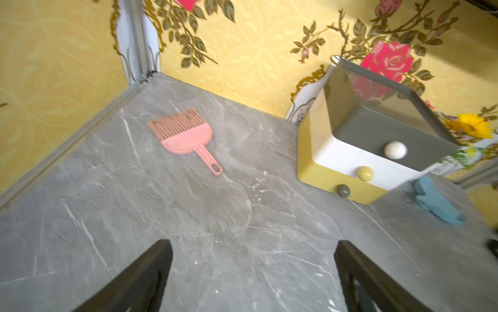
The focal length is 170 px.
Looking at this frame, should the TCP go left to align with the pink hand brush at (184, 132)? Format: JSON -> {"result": true}
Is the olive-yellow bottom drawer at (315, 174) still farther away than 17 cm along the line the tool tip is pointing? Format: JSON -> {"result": true}
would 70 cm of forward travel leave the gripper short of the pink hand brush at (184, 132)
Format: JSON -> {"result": false}
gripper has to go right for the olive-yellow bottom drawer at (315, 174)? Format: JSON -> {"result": true}
